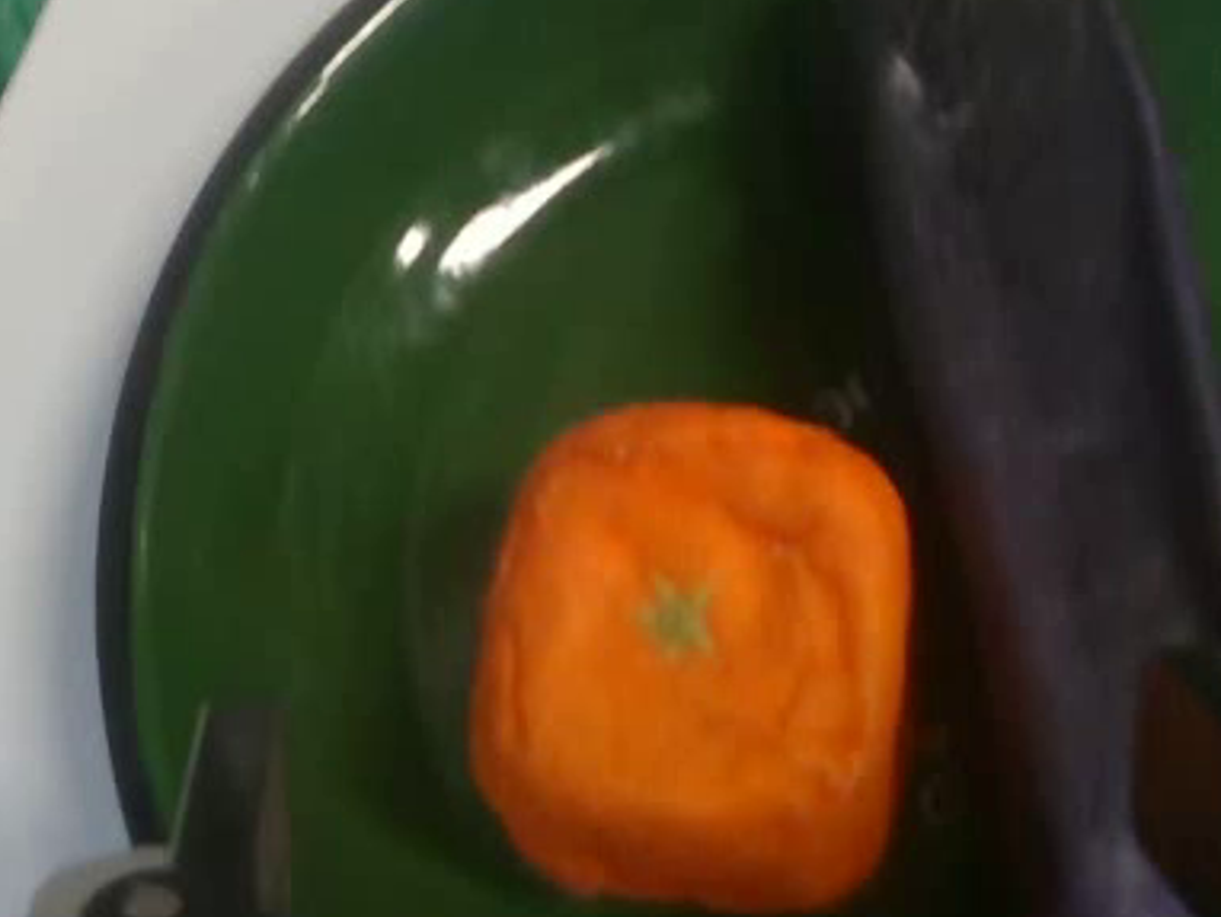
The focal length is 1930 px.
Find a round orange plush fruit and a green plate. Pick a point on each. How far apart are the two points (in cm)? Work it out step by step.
Round orange plush fruit: pixel (685, 704), depth ≈ 21.5 cm
Green plate: pixel (528, 202), depth ≈ 28.3 cm
Difference in the image plane ≈ 6.4 cm
Depth difference = 28.3 - 21.5 = 6.8 cm
Straight-line distance = √(difference in the image plane² + depth difference²) = √(6.4² + 6.8²) = 9.3 cm
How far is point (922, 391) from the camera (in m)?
0.239
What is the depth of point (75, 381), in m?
0.288
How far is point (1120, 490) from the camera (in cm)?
22.8
